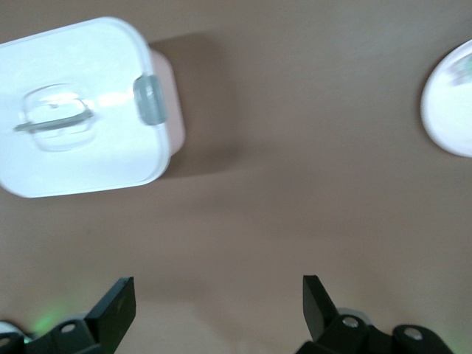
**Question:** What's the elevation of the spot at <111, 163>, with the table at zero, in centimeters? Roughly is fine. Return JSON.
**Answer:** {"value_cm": 15}

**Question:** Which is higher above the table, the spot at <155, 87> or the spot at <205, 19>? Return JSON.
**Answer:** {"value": "spot at <155, 87>"}

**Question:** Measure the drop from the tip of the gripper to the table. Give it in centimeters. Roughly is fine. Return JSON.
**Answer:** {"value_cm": 40}

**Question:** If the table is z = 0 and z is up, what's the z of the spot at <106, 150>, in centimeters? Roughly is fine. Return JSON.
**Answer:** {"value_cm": 15}

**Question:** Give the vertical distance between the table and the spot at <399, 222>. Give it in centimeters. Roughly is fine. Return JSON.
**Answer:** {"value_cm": 0}

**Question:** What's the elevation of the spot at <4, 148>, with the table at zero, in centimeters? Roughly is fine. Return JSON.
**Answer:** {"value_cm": 16}

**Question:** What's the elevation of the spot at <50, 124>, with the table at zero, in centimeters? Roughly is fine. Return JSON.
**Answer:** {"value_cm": 16}

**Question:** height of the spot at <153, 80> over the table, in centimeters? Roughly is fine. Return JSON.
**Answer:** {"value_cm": 15}

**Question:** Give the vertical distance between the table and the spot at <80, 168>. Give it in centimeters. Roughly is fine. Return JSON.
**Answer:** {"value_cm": 15}

